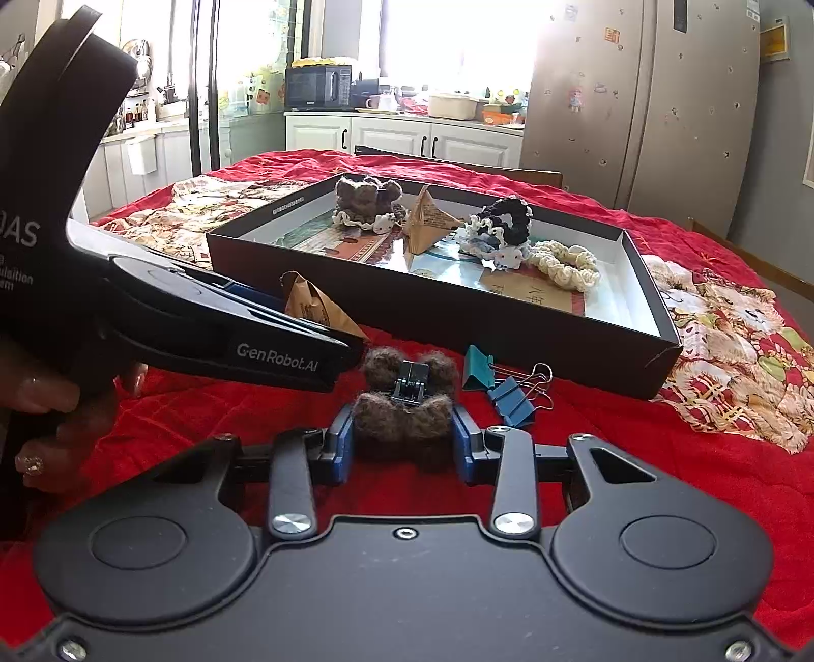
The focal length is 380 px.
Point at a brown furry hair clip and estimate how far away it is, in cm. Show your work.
Location: (391, 431)
Edge pixels: (355, 404), (451, 413)
Size in the image = √((451 - 355)² + (413 - 404)²) = 96 px
True size ≈ 3.4 cm
Distance = focal length · true size / size in the image = 380 · 3.4 / 96 = 13.5 cm
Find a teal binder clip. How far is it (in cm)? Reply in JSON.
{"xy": [478, 373], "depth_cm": 19.4}
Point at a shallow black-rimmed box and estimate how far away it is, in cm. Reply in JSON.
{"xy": [623, 348], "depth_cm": 17.8}
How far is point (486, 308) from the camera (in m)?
0.197
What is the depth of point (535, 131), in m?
1.213
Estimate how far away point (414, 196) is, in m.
0.400
